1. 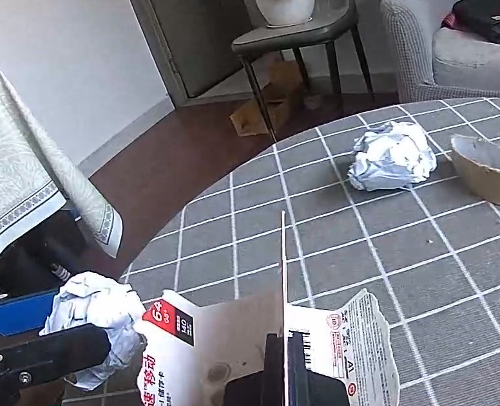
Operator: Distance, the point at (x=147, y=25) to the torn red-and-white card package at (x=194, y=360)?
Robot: I'd say 2.49 metres.
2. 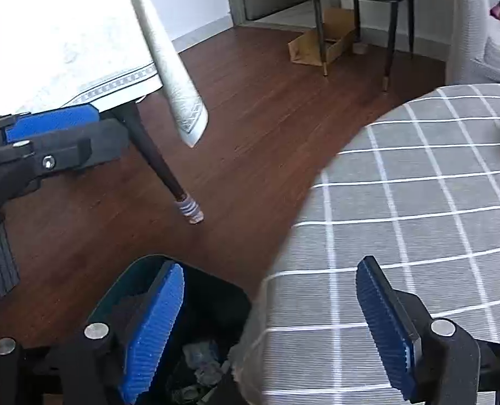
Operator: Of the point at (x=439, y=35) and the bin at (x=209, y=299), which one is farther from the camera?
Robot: the point at (x=439, y=35)
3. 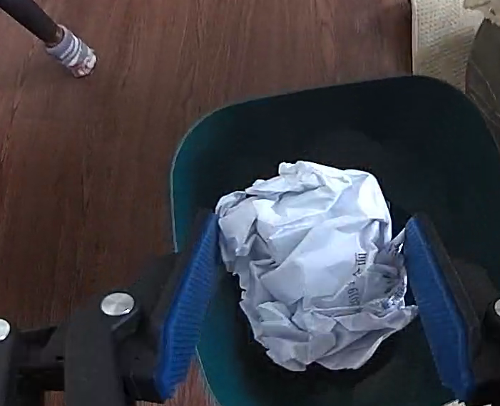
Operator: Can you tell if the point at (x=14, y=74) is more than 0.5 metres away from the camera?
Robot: Yep
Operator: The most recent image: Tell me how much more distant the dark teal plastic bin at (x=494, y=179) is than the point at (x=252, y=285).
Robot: The gap is 0.16 metres.
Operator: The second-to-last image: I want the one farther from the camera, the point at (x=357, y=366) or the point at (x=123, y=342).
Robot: The point at (x=357, y=366) lies farther out.
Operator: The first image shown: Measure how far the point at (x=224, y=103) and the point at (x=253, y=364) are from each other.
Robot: About 2.22 metres apart.
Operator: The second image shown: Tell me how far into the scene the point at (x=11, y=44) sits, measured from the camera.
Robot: Approximately 0.37 metres.
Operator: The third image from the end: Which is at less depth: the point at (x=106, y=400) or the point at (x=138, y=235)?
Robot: Looks like the point at (x=106, y=400).
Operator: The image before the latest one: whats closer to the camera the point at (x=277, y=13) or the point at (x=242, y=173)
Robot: The nearer one is the point at (x=242, y=173).
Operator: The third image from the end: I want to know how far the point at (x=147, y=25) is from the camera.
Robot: Estimated at 2.23 metres.
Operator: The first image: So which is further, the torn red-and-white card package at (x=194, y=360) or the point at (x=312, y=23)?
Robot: It's the point at (x=312, y=23).
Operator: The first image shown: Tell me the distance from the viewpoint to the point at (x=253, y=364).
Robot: It's roughly 0.13 metres from the lens.
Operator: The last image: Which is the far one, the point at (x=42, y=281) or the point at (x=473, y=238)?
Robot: The point at (x=42, y=281) is deeper.
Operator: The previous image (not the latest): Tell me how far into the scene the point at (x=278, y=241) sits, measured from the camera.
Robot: 0.85 metres or so.
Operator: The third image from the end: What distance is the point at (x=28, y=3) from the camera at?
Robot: Approximately 1.62 metres.
